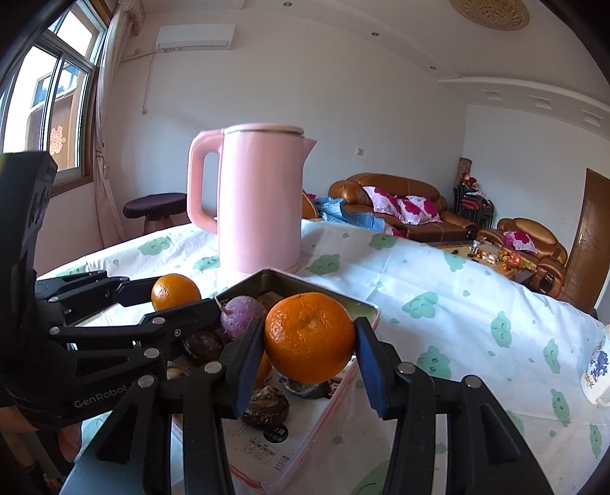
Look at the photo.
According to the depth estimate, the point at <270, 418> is fourteen centimetres from the camera.
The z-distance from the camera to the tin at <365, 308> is twenty-four centimetres.
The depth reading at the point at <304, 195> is one hundred thirty-one centimetres.
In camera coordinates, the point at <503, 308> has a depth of twenty-seven centimetres.
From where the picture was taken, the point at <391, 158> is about two hundred eighty-nine centimetres away.
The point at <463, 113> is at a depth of three hundred seven centimetres.
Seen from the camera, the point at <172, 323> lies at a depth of eleven centimetres.
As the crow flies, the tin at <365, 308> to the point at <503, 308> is twenty-five centimetres.
